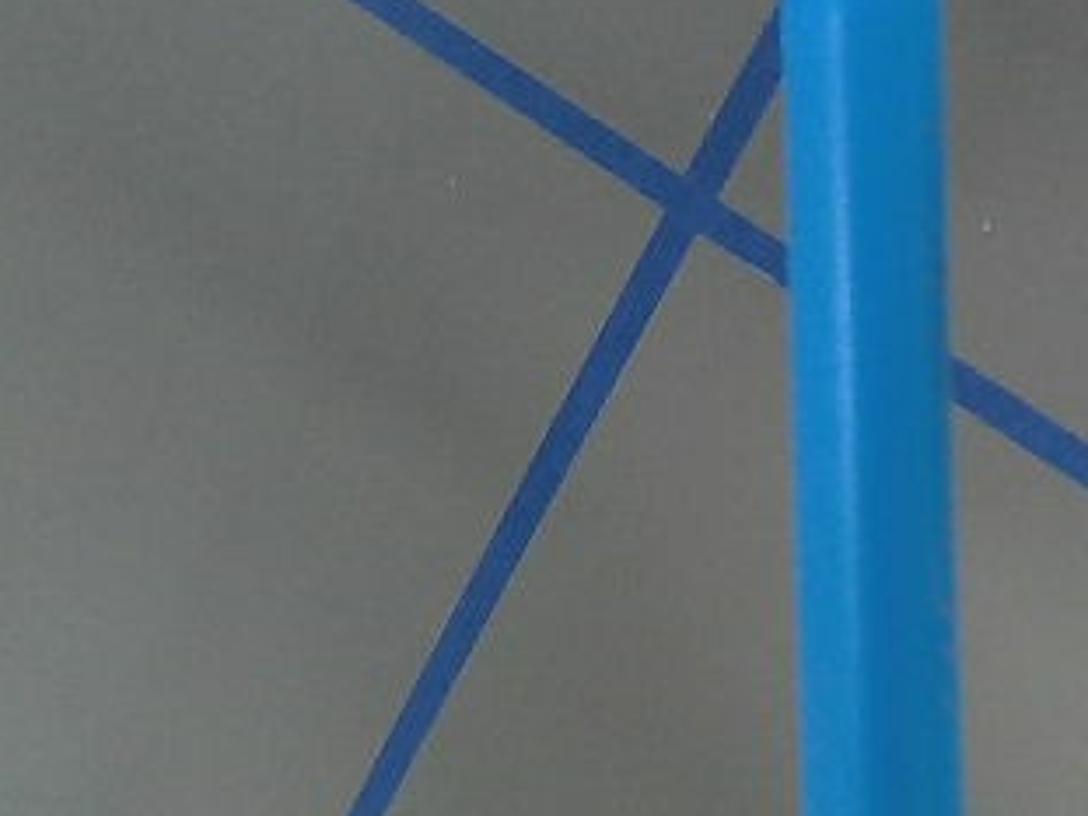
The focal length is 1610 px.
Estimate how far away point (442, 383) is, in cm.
44.2
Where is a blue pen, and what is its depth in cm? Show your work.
Pixel: (865, 33)
Edges: (798, 577), (948, 573)
Span in pixels = √((948 − 798)² + (577 − 573)²) = 150 px
Real span ≈ 1.3 cm
Distance from the camera = focal length × real span / span in pixels = 1610 × 1.3 / 150 = 14.0 cm
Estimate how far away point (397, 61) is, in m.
0.419
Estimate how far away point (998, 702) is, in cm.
41.0
